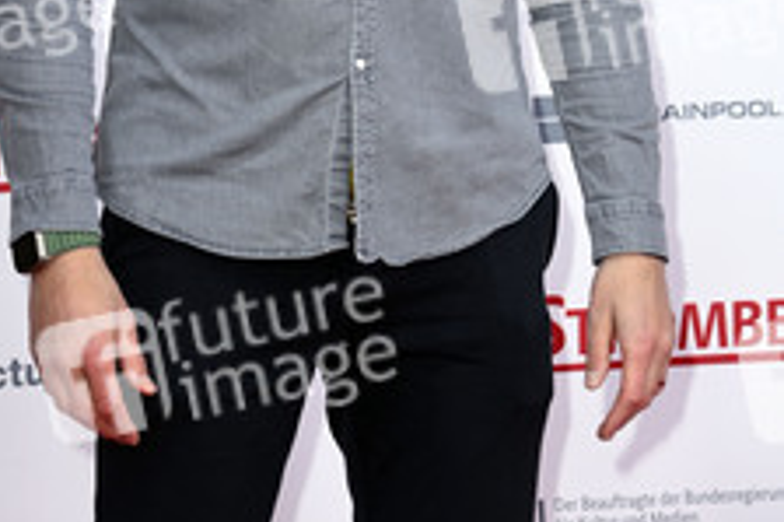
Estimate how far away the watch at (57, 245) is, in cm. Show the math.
Edges: (15, 269), (98, 232)
Real size ≈ 8.9 cm
Size in the image = √((98 − 15)² + (269 − 232)²) = 91 px
Focal length ≈ 3580 px
Depth = focal length × real size ÷ size in the image = 3580 × 8.9 ÷ 91 = 350.1 cm
